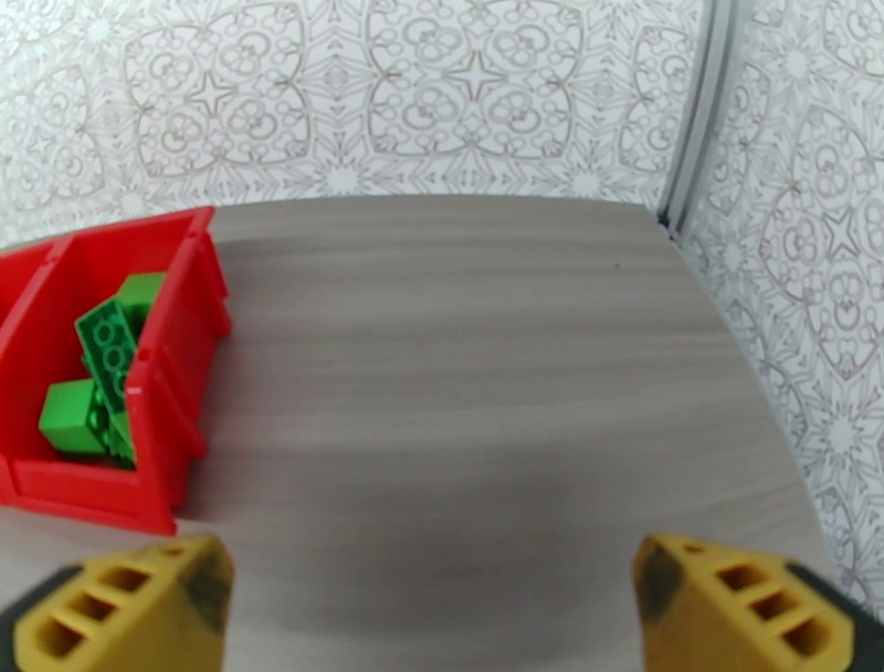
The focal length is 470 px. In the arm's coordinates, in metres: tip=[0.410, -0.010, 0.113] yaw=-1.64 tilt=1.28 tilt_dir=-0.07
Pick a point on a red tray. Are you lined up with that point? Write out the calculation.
Red tray: at (56, 279)
Going straight down, the gripper lands at: (443, 636)
Error right in the image ≈ -0.236 m
Error up in the image ≈ 0.140 m
Image right, in the arm's axes = (cos(yaw), sin(yaw)) = (cos(-1.64), sin(-1.64)) = (-0.069, -0.998)
Image up, in the arm's axes = (-sin(yaw), cos(yaw)) = (0.998, -0.069)
Move = error right × image right + error up × image up = -0.236 × (-0.069, -0.998) + 0.140 × (0.998, -0.069) = (0.156, 0.226) m
Goal = tip + move = (0.410, -0.010) + (0.156, 0.226) = (0.566, 0.216) m
Distance to move = √(0.156² + 0.226²) = 0.275 m
Lined up (within 0.02 m)? 0.275 ≥ 0.02, so no
